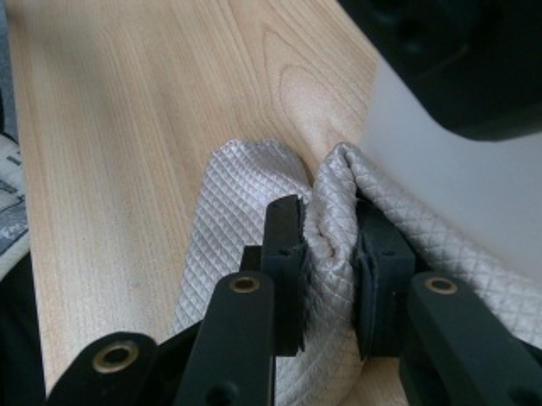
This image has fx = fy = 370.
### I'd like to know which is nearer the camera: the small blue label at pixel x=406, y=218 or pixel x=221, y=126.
I can't find the small blue label in this picture.

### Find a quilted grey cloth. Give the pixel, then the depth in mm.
x=331, y=254, 82 mm

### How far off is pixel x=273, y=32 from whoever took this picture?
184 mm.

